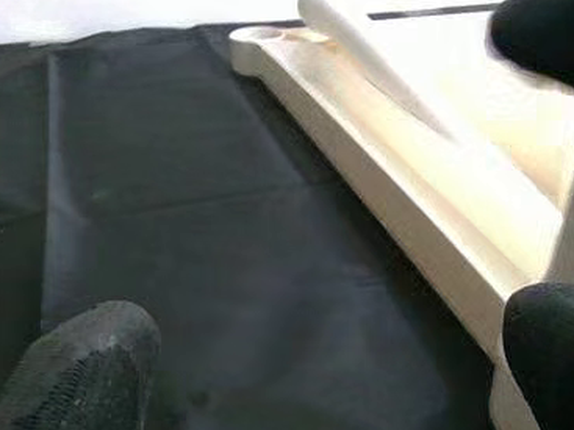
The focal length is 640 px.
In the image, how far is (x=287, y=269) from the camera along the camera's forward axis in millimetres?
322

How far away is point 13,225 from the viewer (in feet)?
1.19

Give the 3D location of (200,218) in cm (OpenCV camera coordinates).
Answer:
(-5.0, 0.2, 36.8)

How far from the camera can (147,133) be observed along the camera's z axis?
472 millimetres

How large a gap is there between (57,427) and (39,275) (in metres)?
0.28

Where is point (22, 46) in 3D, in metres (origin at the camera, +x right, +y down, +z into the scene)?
(-0.273, -0.173, 0.659)

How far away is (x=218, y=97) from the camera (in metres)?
0.53

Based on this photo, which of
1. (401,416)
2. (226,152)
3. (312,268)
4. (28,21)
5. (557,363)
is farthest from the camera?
(28,21)

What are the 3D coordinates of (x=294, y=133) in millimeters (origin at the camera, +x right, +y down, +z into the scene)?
(5, -59, 466)

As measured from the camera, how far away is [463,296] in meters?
0.28

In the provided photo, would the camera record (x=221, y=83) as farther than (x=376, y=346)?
Yes

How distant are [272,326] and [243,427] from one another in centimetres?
6.1

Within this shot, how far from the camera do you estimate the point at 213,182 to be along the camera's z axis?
405 millimetres

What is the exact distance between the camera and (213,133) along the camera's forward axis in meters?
0.47

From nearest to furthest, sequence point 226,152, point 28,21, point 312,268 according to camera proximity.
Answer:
point 312,268 < point 226,152 < point 28,21

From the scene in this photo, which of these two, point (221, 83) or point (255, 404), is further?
point (221, 83)

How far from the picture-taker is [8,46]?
658 mm

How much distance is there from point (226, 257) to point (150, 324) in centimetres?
23.4

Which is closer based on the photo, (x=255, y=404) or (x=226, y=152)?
(x=255, y=404)

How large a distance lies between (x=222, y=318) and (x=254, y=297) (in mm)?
21

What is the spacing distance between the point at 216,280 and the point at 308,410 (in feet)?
0.32

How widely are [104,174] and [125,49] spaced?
27.5cm

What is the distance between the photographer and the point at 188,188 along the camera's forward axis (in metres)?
0.40
